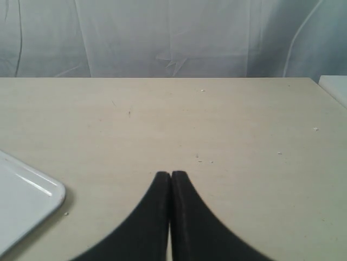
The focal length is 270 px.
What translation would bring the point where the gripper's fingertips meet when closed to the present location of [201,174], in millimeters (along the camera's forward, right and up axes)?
(265, 43, -48)

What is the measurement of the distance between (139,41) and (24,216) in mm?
552

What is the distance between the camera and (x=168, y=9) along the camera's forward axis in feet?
2.318

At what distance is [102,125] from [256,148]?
274mm

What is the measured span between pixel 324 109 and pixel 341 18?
12.78 inches

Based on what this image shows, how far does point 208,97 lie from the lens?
0.592 meters

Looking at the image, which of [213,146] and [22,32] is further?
[22,32]

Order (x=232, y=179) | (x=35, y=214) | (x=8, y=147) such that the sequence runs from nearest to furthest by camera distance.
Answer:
1. (x=35, y=214)
2. (x=232, y=179)
3. (x=8, y=147)

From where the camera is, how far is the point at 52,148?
0.437m

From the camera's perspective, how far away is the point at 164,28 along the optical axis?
2.401ft

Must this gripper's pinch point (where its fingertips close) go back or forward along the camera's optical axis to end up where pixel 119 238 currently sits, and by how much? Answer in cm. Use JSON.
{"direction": "back", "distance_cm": 5.2}

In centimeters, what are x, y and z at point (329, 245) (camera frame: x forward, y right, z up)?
(29.4, 17.1, -13.7)

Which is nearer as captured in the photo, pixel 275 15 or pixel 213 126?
pixel 213 126

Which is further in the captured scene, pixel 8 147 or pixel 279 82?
pixel 279 82

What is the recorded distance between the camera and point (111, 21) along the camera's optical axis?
728mm

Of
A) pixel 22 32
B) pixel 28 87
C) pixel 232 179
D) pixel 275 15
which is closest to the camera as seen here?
pixel 232 179

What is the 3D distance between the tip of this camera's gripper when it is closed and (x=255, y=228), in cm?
23.3

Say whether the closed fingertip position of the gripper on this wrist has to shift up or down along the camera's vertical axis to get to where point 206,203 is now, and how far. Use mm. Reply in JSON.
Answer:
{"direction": "down", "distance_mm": 75}

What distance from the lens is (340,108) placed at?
557mm

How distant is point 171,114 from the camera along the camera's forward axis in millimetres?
531

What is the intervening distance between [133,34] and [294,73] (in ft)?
1.606

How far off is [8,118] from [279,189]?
0.490 m

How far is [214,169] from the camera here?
1.295 feet

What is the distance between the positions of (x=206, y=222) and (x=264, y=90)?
590mm

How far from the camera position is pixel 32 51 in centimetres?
79.6

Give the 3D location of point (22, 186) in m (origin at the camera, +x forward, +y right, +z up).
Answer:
(0.361, -0.201, -0.090)

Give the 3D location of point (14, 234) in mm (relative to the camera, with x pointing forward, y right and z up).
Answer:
(298, -174, -127)
